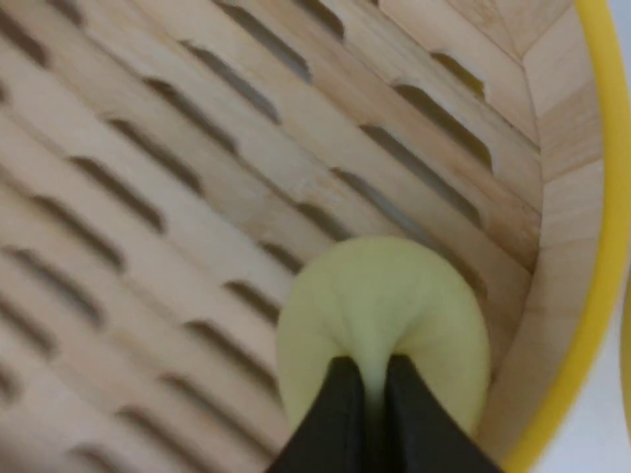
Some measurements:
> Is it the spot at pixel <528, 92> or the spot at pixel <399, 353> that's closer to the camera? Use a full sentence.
Comparing the spot at pixel <528, 92> and the spot at pixel <399, 353>, the smaller distance from the camera belongs to the spot at pixel <399, 353>.
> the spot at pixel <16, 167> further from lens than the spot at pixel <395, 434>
Yes
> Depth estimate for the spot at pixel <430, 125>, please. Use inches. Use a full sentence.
The spot at pixel <430, 125> lies at roughly 6.7 inches from the camera.
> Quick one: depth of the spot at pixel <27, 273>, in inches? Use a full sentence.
The spot at pixel <27, 273> appears at a camera distance of 6.4 inches.
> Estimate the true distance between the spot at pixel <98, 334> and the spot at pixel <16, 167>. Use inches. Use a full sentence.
The vector from the spot at pixel <98, 334> to the spot at pixel <16, 167> has a length of 1.9 inches.
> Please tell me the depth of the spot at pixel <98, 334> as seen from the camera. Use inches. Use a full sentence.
Relative to the camera, the spot at pixel <98, 334> sits at a depth of 6.4 inches.
